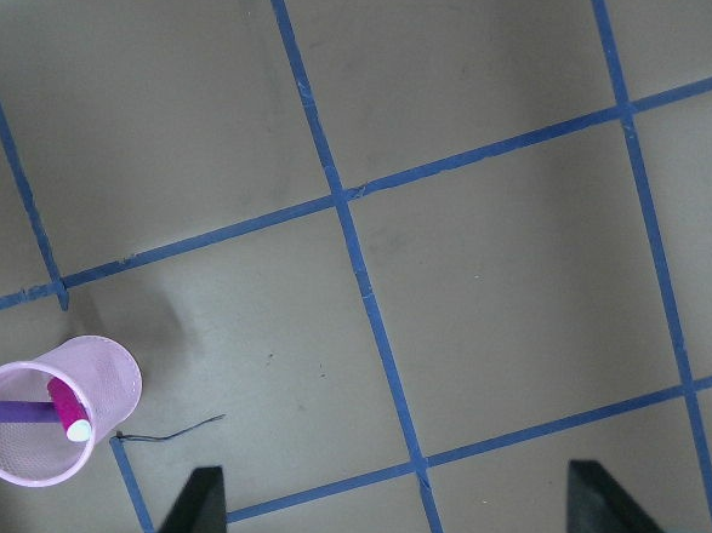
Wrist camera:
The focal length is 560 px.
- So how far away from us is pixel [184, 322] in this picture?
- approx. 47.4 centimeters
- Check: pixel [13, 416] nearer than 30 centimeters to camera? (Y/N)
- N
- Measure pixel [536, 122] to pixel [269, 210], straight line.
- approx. 22.6 centimeters
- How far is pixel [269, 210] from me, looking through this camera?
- approx. 46.3 centimeters
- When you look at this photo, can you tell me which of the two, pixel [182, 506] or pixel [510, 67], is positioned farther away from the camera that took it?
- pixel [510, 67]
